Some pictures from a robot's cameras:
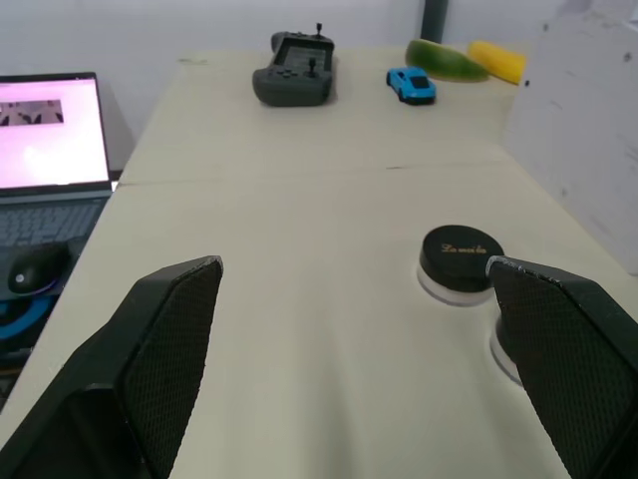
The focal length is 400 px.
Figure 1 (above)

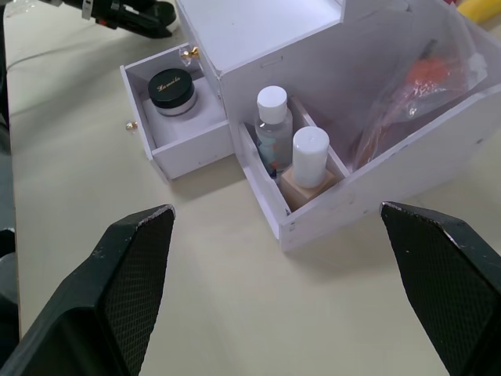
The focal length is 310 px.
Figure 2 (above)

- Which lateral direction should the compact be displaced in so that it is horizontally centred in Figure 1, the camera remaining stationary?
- Left
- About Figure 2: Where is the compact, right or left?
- Left
